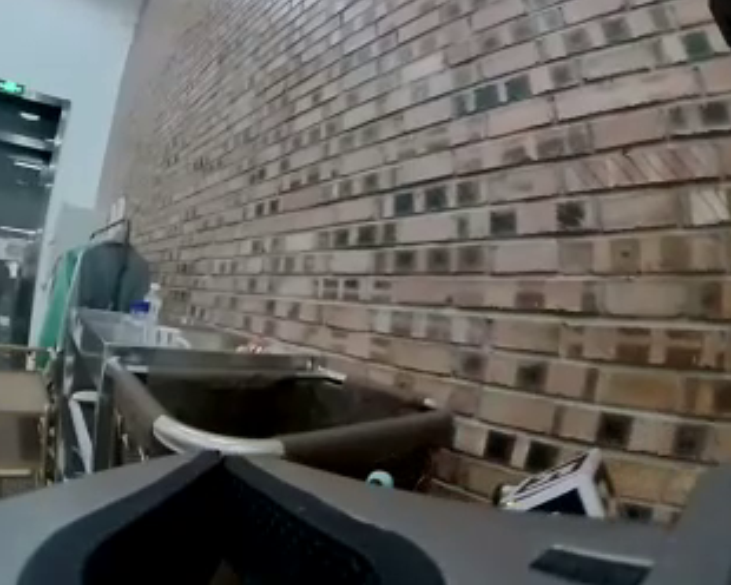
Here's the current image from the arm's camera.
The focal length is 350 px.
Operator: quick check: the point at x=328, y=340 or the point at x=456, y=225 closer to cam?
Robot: the point at x=456, y=225
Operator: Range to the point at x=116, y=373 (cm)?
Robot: 37.9 cm
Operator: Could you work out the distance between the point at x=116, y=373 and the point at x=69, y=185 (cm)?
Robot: 398.7 cm
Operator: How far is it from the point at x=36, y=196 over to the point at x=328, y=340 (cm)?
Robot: 401.2 cm
